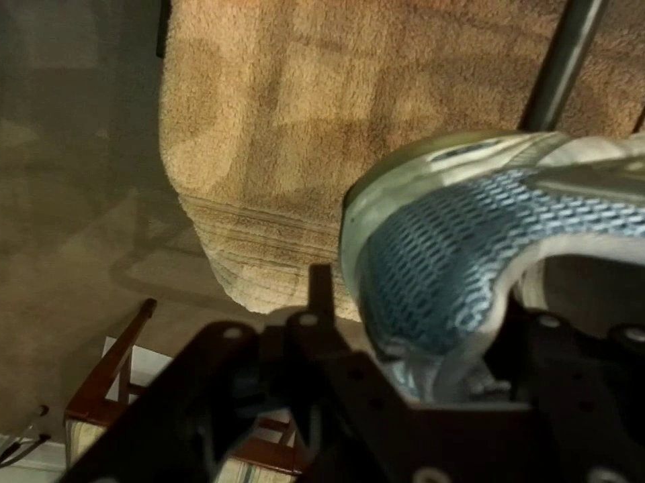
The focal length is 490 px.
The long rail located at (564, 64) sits 19 cm from the camera.
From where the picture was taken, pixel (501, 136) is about 16 cm away.
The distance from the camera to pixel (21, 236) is 126 cm.
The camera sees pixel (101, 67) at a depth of 105 cm.
